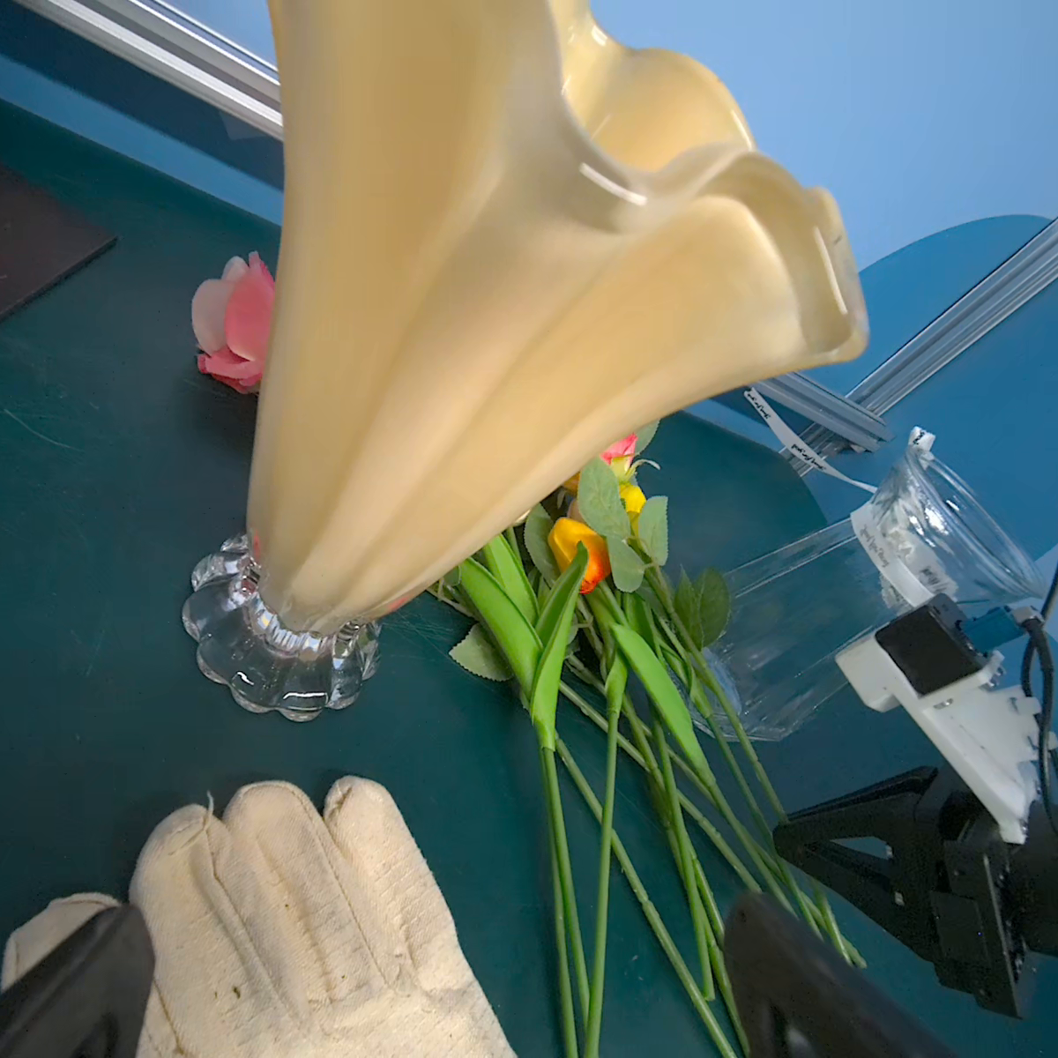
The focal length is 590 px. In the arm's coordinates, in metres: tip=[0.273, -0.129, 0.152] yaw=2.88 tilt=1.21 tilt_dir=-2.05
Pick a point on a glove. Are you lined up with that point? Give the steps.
Glove: pixel (302, 897)
Spot straight below the gripper: (235, 985)
Error right in the picture ≈ 0.018 m
Error up in the picture ≈ 0.025 m
Picture right, in the arm's axes = (cos(yaw), sin(yaw)) = (cos(2.88), sin(2.88)) = (-0.966, 0.259)
Picture up, in the arm's axes = (-sin(yaw), cos(yaw)) = (-0.259, -0.966)
Move = error right × picture right + error up × picture up = 0.018 × (-0.966, 0.259) + 0.025 × (-0.259, -0.966) = (-0.024, -0.019) m
Goal = tip + move = (0.273, -0.129) + (-0.024, -0.019) = (0.249, -0.148) m
Distance to move = √((-0.024)² + (-0.019)²) = 0.031 m
Lined up (within 0.02 m)? 0.031 ≥ 0.02, so no
